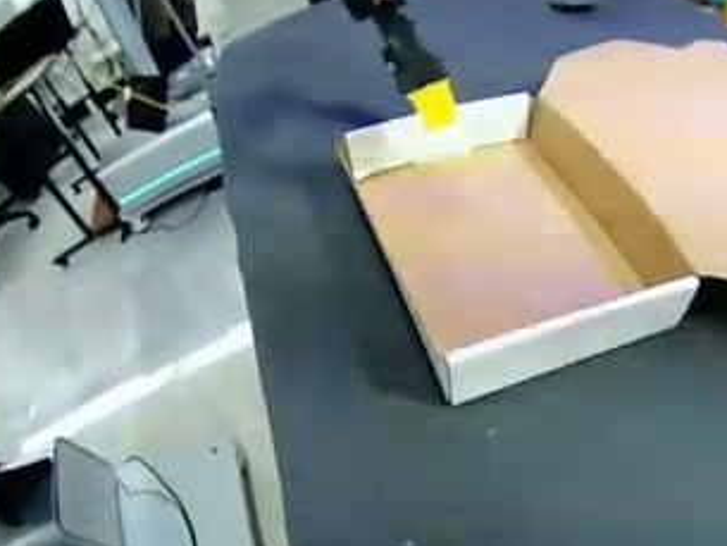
Q1. Is pixel 699,246 nearer the camera than pixel 141,91 is? Answer yes or no.
A1. Yes

Q2. Is pixel 446,458 nearer the camera than pixel 220,416 is? Answer yes or no.
A2. Yes

Q3. Is pixel 690,263 nearer the camera than pixel 315,163 is? Answer yes or no.
A3. Yes

